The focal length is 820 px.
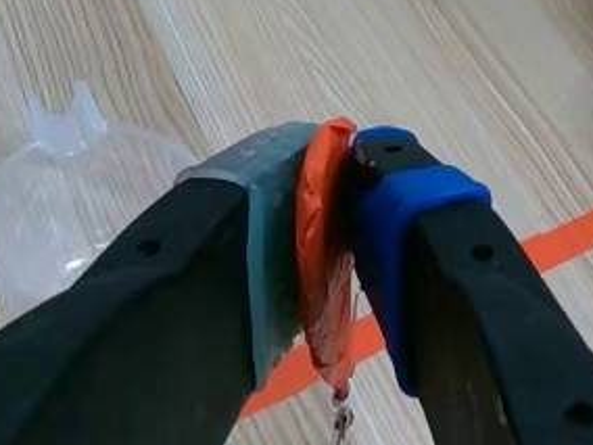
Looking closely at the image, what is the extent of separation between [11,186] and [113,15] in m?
0.124

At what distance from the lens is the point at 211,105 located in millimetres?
480

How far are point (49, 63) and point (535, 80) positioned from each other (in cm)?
29.3

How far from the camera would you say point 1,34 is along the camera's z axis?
0.492 metres

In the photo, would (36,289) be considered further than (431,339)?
Yes

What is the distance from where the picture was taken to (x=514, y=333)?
75 mm

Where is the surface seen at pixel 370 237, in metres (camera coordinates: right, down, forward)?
(0.010, 0.002, 0.112)

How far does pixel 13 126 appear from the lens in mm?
467

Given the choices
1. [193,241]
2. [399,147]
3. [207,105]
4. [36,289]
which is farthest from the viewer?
[207,105]

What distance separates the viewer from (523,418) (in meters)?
0.066

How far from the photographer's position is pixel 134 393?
0.083 meters

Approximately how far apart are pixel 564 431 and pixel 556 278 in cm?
39.9

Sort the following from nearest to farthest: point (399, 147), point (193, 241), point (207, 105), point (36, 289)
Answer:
point (193, 241), point (399, 147), point (36, 289), point (207, 105)

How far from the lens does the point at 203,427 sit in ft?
0.330

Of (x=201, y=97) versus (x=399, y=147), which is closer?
(x=399, y=147)

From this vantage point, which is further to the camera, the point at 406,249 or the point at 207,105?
the point at 207,105

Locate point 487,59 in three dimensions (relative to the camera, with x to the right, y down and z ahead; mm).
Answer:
(122, -104, 509)

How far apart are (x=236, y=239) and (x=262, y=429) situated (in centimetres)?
31.7

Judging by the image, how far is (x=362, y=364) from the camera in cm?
41.7

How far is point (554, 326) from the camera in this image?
0.247ft

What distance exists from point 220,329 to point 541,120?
429 mm

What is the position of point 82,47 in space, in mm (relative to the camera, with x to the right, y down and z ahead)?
(-124, -103, 492)

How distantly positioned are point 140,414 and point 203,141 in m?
0.392
